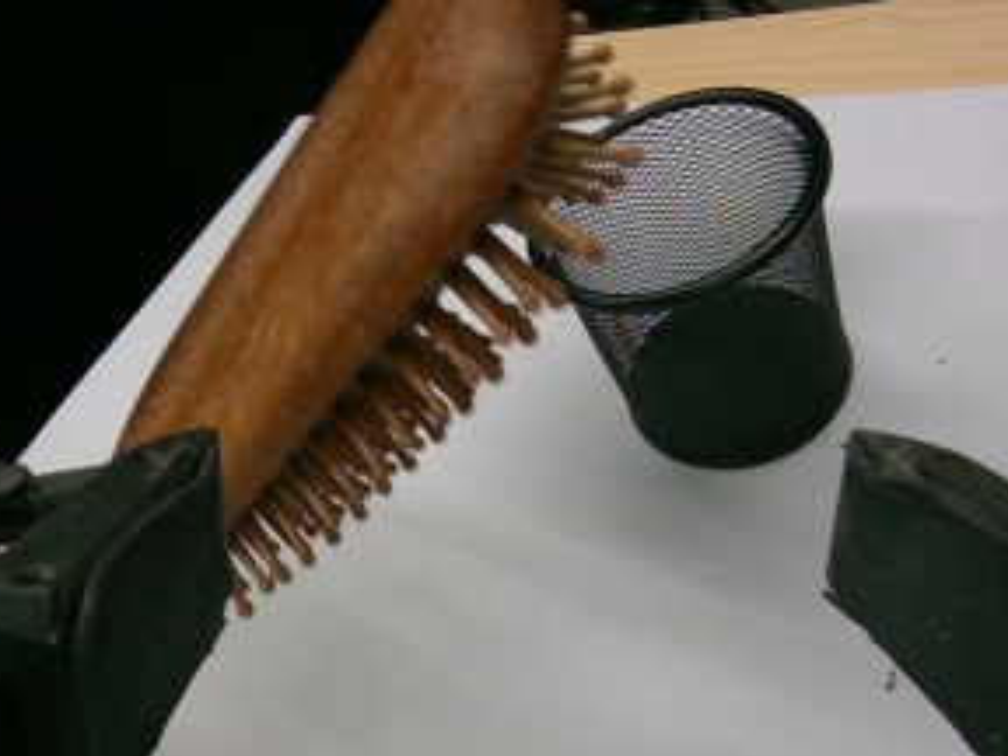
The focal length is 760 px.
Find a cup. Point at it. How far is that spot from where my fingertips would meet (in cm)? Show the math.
Where the fingertips would meet: pixel (521, 463), depth ~ 11.2 cm
Cup: pixel (705, 295), depth ~ 20.2 cm
Forward = object depth - fingertip depth = 20.2 - 11.2 = 9.0 cm
Right of the fingertips ~ 5.6 cm
Down from the fingertips ~ -3.9 cm
Total distance = sqrt(forward**2 + right**2 + down**2) = sqrt(9.0**2 + 5.6**2 + (-3.9)**2) = 11.3 cm
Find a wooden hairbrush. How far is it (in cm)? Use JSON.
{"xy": [449, 176], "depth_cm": 13.7}
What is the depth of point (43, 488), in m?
0.19
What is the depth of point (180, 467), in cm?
8.0
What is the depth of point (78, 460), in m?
0.49
